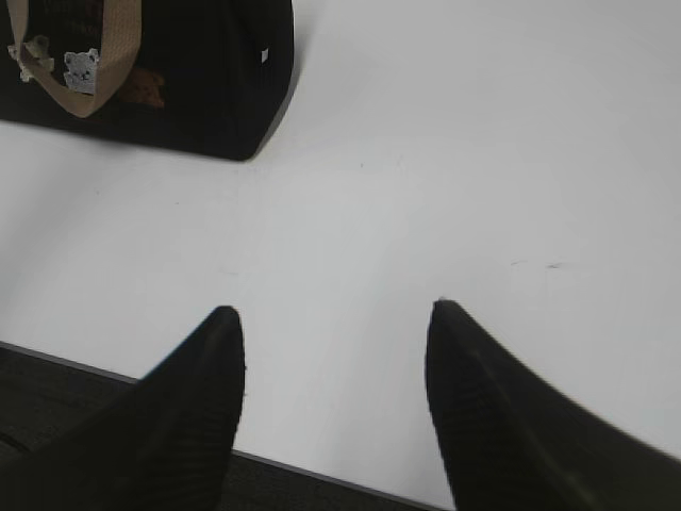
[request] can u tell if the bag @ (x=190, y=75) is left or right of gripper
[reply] Left
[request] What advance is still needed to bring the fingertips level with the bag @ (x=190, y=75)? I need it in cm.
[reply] 28.8cm
